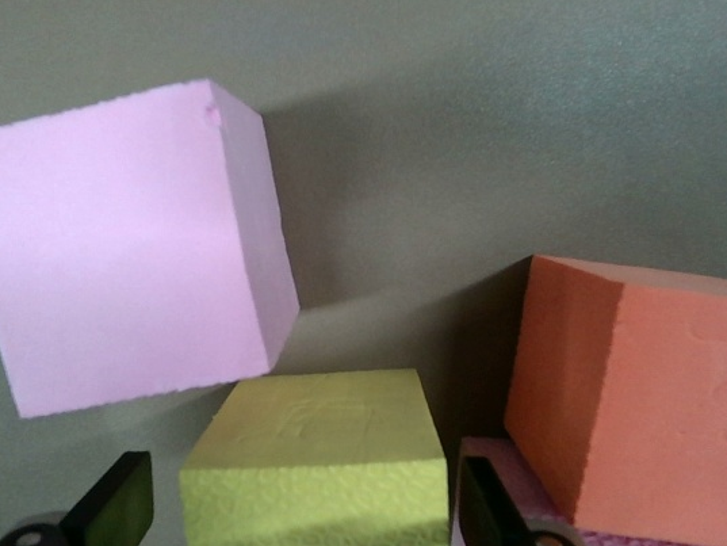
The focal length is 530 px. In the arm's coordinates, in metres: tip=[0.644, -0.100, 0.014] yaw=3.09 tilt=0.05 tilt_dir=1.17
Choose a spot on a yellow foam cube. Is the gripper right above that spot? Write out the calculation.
Yellow foam cube: at (313, 481)
Spot straight below the gripper: (306, 483)
Offset right in the picture ~ 0.006 m
Offset up in the picture ~ 0.024 m
Picture right, in the arm's axes = (cos(yaw), sin(yaw)) = (cos(3.09), sin(3.09)) = (-0.999, 0.052)
Picture up, in the arm's axes = (-sin(yaw), cos(yaw)) = (-0.052, -0.999)
Move = offset right * picture right + offset up * picture up = 0.006 * (-0.999, 0.052) + 0.024 * (-0.052, -0.999) = (-0.007, -0.024) m
Target = tip + move = (0.644, -0.100) + (-0.007, -0.024) = (0.637, -0.124) m
Distance to move = sqrt((-0.007)**2 + (-0.024)**2) = 0.025 m
Lined up (within 0.02 m)? 0.025 >= 0.02, so no
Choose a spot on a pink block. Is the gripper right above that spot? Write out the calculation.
Pink block: at (121, 218)
Spot straight below the gripper: (306, 483)
Offset right in the picture ~ -0.032 m
Offset up in the picture ~ 0.083 m
Picture right, in the arm's axes = (cos(yaw), sin(yaw)) = (cos(3.09), sin(3.09)) = (-0.999, 0.052)
Picture up, in the arm's axes = (-sin(yaw), cos(yaw)) = (-0.052, -0.999)
Move = offset right * picture right + offset up * picture up = -0.032 * (-0.999, 0.052) + 0.083 * (-0.052, -0.999) = (0.028, -0.085) m
Target = tip + move = (0.644, -0.100) + (0.028, -0.085) = (0.672, -0.185) m
Distance to move = sqrt(0.028**2 + (-0.085)**2) = 0.089 m
Lined up (within 0.02 m)? 0.089 >= 0.02, so no
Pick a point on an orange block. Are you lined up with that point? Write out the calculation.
Orange block: at (638, 415)
Spot straight below the gripper: (306, 483)
Offset right in the picture ~ 0.079 m
Offset up in the picture ~ 0.037 m
Picture right, in the arm's axes = (cos(yaw), sin(yaw)) = (cos(3.09), sin(3.09)) = (-0.999, 0.052)
Picture up, in the arm's axes = (-sin(yaw), cos(yaw)) = (-0.052, -0.999)
Move = offset right * picture right + offset up * picture up = 0.079 * (-0.999, 0.052) + 0.037 * (-0.052, -0.999) = (-0.081, -0.033) m
Target = tip + move = (0.644, -0.100) + (-0.081, -0.033) = (0.563, -0.133) m
Distance to move = sqrt((-0.081)**2 + (-0.033)**2) = 0.087 m
Lined up (within 0.02 m)? 0.087 >= 0.02, so no
